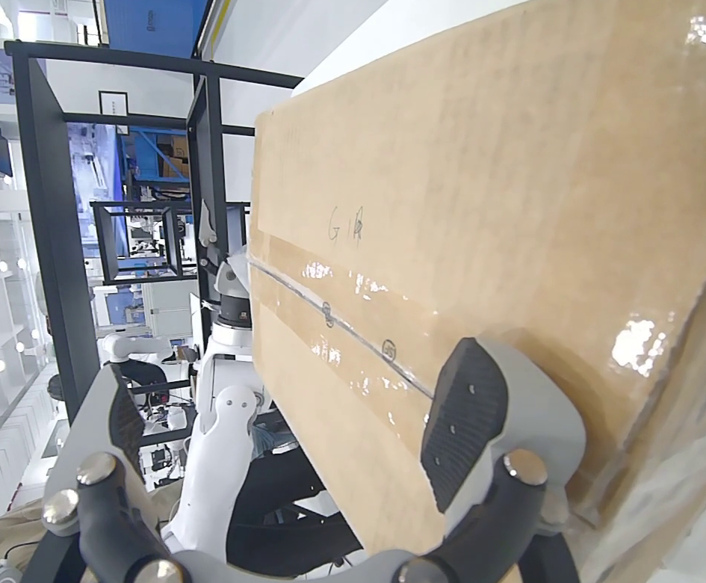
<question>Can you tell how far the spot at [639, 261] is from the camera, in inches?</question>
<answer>3.0 inches</answer>
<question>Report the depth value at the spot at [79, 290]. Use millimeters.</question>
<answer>756 millimeters</answer>
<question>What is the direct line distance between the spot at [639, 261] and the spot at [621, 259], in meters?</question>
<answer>0.003 meters</answer>
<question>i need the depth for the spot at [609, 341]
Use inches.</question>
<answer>3.2 inches</answer>
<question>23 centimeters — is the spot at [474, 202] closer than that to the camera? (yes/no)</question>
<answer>Yes</answer>
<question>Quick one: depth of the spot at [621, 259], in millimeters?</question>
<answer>78 millimeters</answer>
